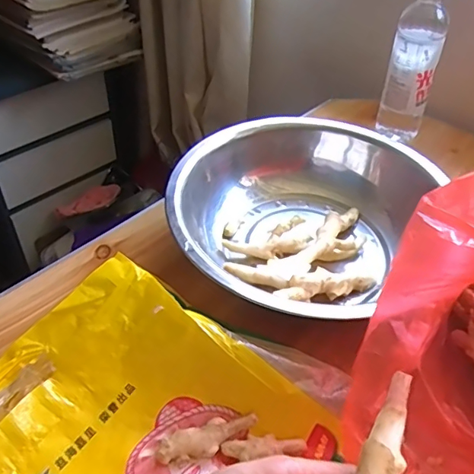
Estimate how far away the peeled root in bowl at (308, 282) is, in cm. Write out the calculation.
Edge pixels: (230, 273), (374, 280)
Physical size ≈ 14.9 cm
Apparent size = √((374 − 230)² + (280 − 273)²) = 144 px
Focal length ≈ 490 px
Depth = focal length × physical size ÷ apparent size = 490 × 14.9 ÷ 144 = 50.7 cm
